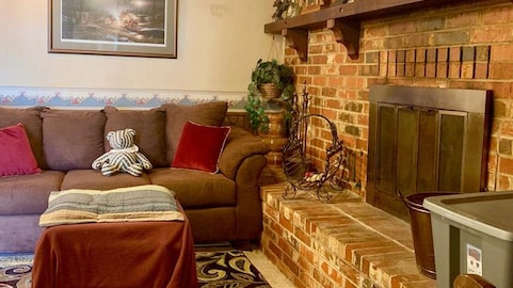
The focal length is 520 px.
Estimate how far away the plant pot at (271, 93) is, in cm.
456.2
